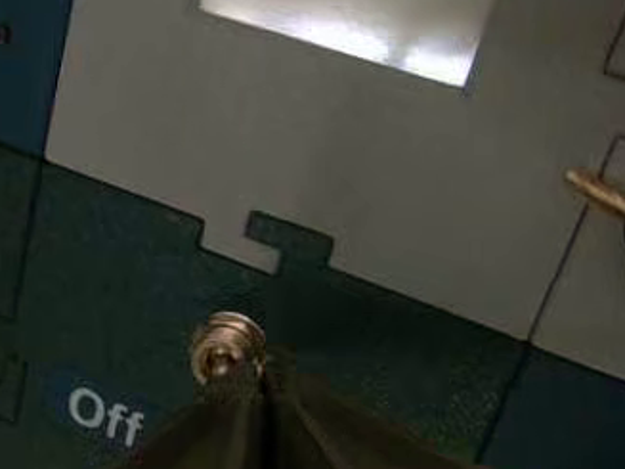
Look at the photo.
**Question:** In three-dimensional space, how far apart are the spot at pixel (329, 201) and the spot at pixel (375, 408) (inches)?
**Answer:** About 1.6 inches

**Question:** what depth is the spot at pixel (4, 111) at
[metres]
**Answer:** About 0.162 metres

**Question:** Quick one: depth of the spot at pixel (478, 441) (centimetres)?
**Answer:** About 15.3 centimetres

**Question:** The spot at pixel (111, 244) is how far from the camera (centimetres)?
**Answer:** About 16.3 centimetres

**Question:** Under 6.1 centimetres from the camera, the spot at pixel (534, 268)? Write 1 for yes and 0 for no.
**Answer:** 0

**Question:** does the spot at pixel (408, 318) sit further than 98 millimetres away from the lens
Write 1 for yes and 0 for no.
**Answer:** 1

